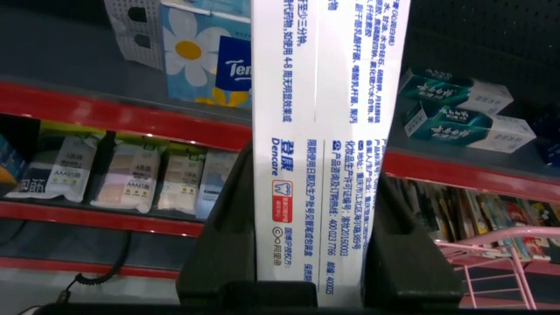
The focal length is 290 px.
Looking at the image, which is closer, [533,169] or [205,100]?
[205,100]

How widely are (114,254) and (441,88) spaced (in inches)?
43.52

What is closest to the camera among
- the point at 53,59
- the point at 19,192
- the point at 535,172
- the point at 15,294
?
the point at 53,59

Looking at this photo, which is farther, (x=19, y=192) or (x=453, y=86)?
(x=19, y=192)

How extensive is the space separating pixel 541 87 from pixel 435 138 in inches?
17.99

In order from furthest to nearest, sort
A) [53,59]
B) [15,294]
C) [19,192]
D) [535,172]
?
[15,294] → [19,192] → [535,172] → [53,59]

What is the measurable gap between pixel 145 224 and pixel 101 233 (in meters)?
0.45

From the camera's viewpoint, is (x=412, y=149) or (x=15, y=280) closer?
(x=412, y=149)

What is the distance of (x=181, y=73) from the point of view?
1.177 ft

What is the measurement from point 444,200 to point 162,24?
99.9 centimetres

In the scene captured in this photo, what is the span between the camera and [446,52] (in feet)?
2.11

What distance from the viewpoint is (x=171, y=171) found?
0.77 meters

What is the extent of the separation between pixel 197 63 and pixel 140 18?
0.286ft

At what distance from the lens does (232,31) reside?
312 mm

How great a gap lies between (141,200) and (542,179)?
0.83 m

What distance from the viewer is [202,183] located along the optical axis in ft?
2.45

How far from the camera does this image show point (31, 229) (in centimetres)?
100.9

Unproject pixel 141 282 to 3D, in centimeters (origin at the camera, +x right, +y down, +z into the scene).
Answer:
(-49.7, 45.2, 107.4)

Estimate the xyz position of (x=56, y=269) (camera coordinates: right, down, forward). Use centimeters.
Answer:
(-75.6, 37.9, 100.7)

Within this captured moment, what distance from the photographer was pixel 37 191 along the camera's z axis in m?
0.66

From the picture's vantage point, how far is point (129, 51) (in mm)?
393

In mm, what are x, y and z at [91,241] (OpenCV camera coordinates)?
(-652, 287, 1030)

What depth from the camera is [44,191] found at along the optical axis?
2.171 ft
